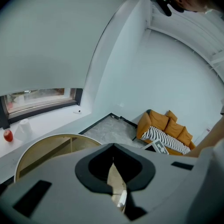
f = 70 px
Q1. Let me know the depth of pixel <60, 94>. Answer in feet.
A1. approximately 3.0 ft

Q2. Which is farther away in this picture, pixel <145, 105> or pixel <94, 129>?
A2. pixel <145, 105>

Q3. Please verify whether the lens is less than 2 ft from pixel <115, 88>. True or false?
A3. false

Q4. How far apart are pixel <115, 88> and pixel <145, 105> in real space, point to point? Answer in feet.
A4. approximately 2.9 ft

